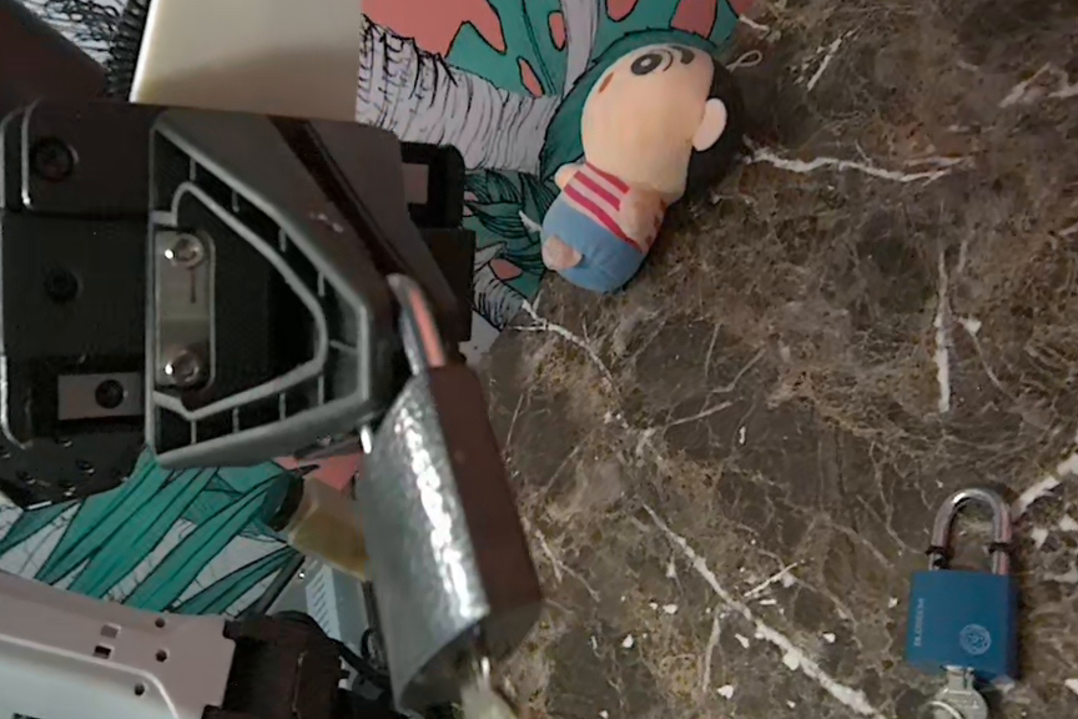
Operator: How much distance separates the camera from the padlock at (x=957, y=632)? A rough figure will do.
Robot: 0.32 meters
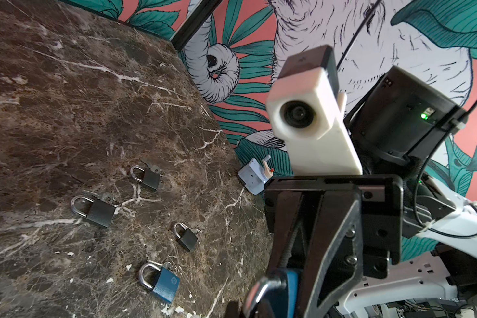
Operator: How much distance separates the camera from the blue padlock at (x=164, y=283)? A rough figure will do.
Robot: 0.32 meters
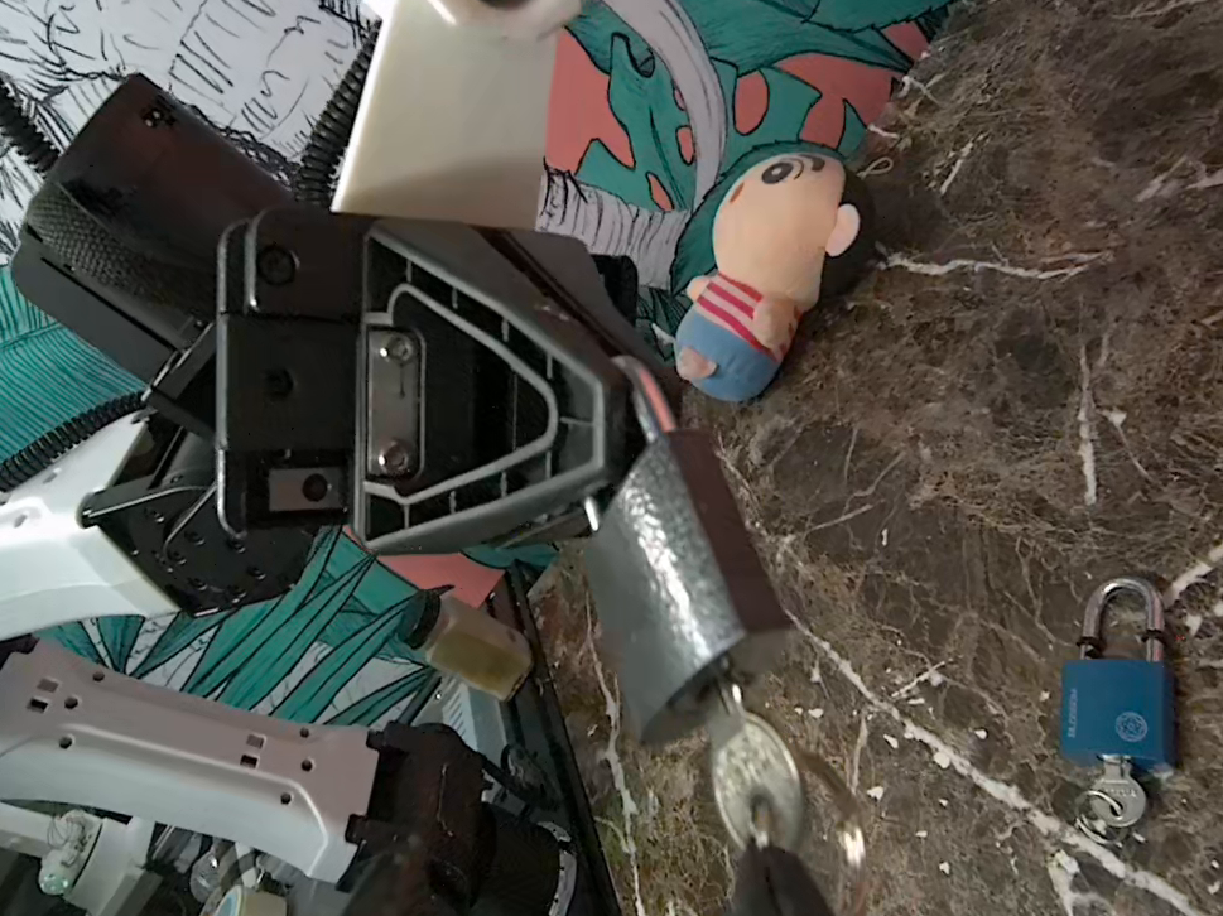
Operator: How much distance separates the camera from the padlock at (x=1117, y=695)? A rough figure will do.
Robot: 0.32 meters
